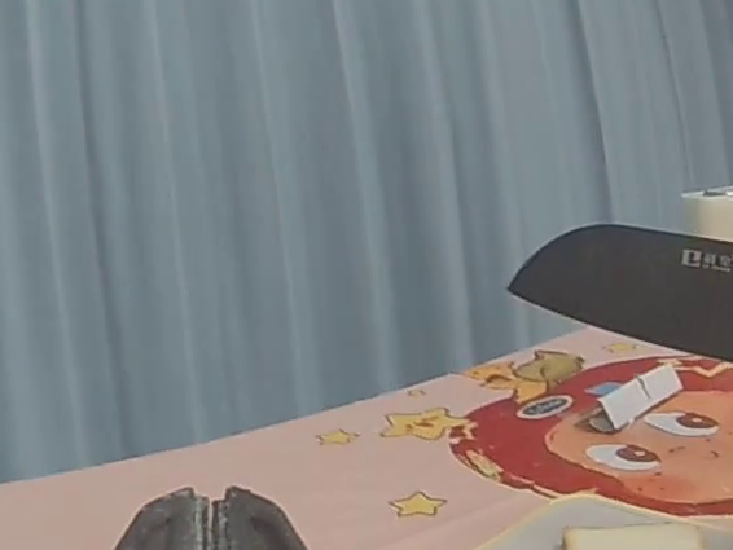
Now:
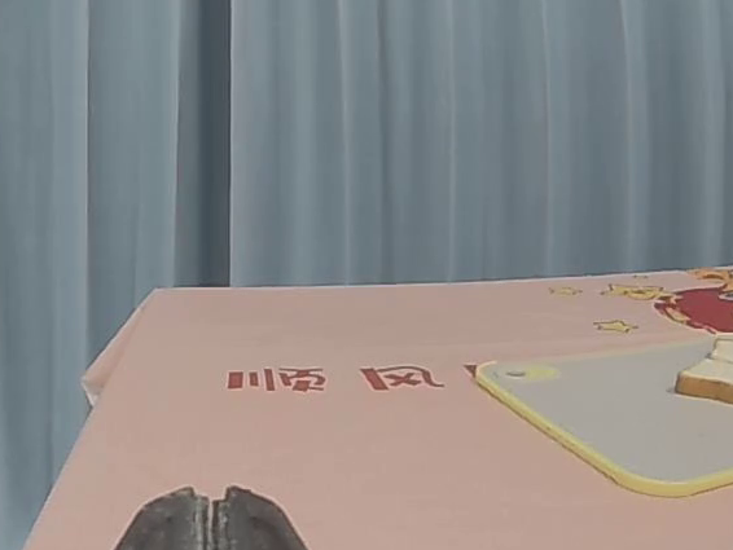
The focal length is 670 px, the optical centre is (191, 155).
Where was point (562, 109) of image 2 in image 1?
[293, 191]
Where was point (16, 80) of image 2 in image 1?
out of view
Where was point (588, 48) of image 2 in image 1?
[314, 124]
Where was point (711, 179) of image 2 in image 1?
[453, 243]
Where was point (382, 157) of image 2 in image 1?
[100, 266]
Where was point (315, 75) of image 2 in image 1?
[12, 181]
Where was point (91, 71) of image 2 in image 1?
out of view
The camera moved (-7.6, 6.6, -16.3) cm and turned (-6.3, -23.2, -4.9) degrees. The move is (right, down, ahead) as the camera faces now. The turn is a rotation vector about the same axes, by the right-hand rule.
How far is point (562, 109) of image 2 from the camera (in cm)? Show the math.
Same point in image 1: (293, 191)
Lens distortion: too large to triangulate
Estimated depth ≈ 119.5 cm
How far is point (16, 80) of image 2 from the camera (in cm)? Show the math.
Same point in image 1: out of view, so can't triangulate
Estimated depth ≈ 125.4 cm
